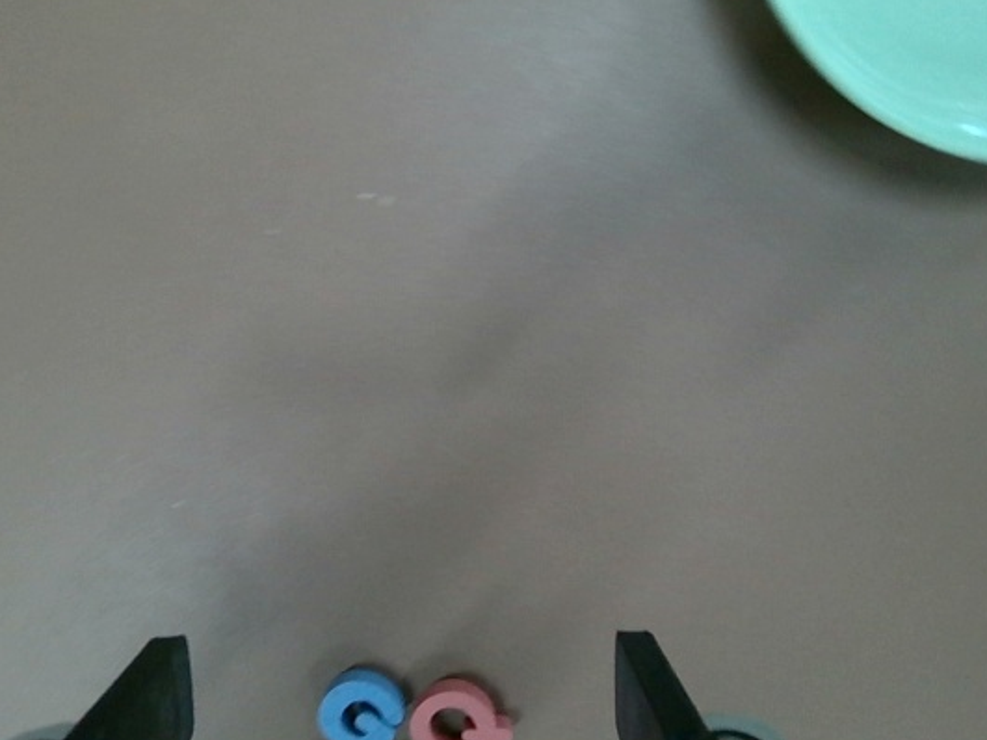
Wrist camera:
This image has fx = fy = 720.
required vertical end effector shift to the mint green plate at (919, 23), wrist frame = up: 16.6 cm
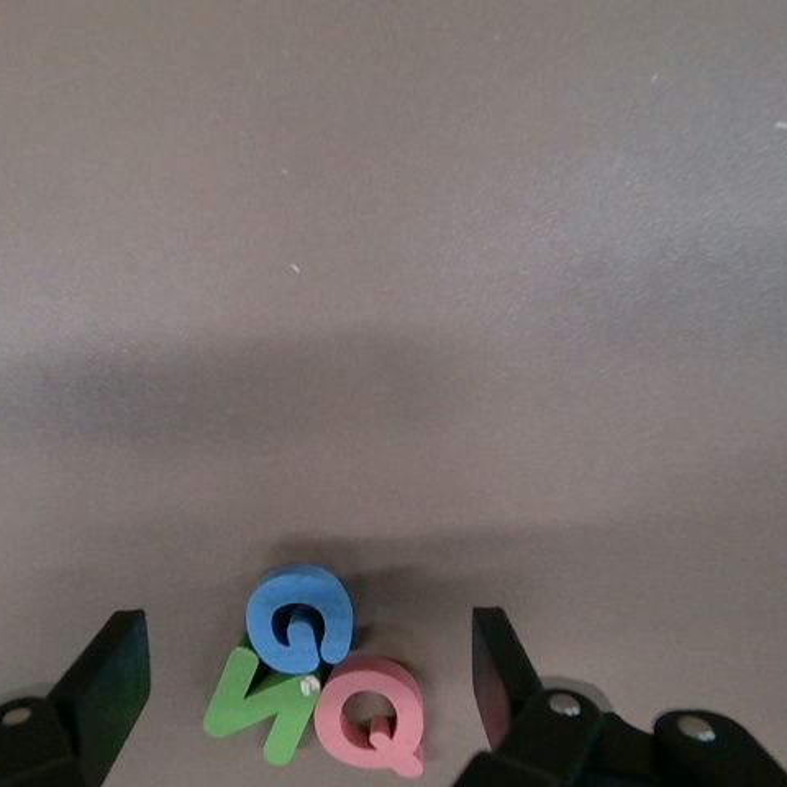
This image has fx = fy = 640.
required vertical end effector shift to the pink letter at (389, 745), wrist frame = down: 4.8 cm
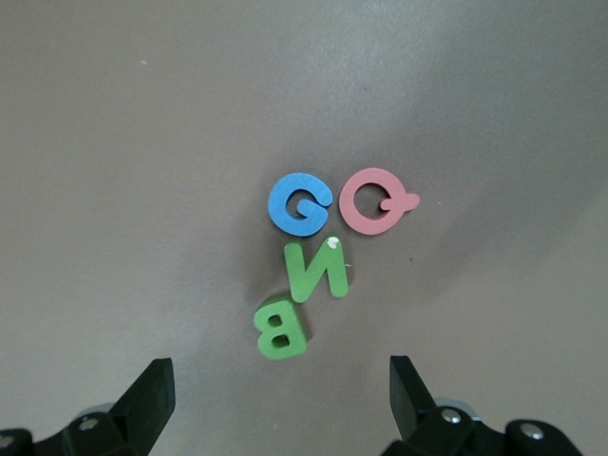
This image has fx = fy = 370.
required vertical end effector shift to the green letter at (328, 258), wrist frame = up: 4.2 cm
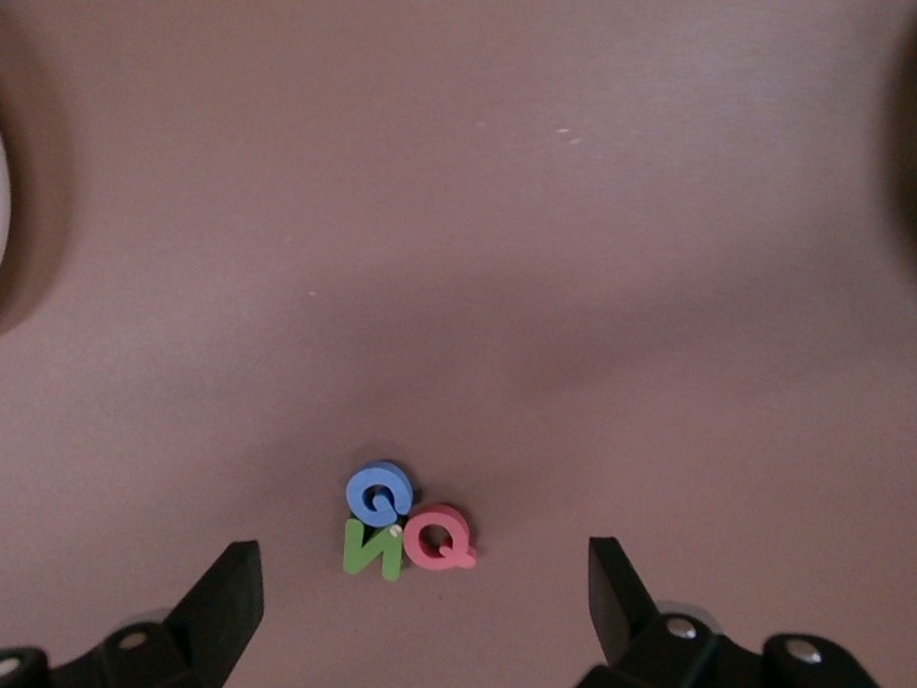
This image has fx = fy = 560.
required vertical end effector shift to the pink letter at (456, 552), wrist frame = down: 5.5 cm
